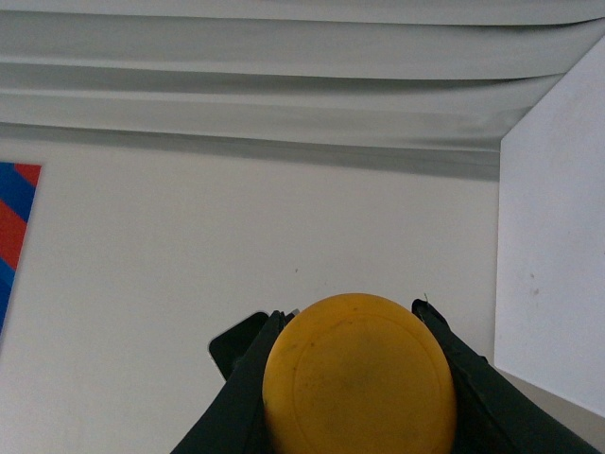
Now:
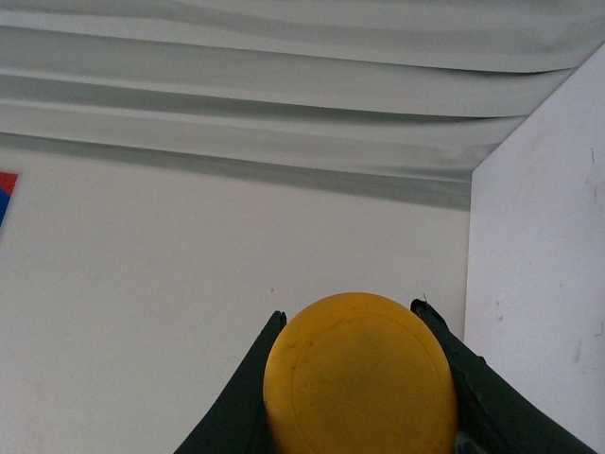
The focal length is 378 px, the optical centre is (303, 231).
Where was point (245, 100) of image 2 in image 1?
[259, 76]
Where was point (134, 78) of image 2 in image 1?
[145, 59]
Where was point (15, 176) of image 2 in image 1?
[39, 167]
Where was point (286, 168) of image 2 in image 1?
[305, 146]
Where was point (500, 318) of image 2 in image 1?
[535, 292]
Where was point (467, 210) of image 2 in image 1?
[496, 181]
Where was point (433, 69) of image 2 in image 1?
[458, 27]
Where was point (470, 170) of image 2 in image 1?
[499, 138]
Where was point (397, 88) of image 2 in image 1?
[419, 52]
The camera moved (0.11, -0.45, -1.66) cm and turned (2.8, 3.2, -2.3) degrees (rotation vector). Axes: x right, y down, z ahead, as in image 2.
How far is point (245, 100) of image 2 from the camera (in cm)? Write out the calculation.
In image 1: (259, 76)
Lens distortion: small
With the camera's turn undone = (259, 76) rotated by (-2.8, -3.2, 2.3) degrees = (244, 94)
Shift in y = 94 - 100 = -6 px, too small to triangulate
Estimated depth: about 61.5 cm
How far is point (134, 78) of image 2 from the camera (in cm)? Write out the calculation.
In image 1: (145, 59)
Lens distortion: small
With the camera's turn undone = (145, 59) rotated by (-2.8, -3.2, 2.3) degrees = (130, 70)
Shift in y = 70 - 78 = -8 px, too small to triangulate
Estimated depth: about 57.4 cm
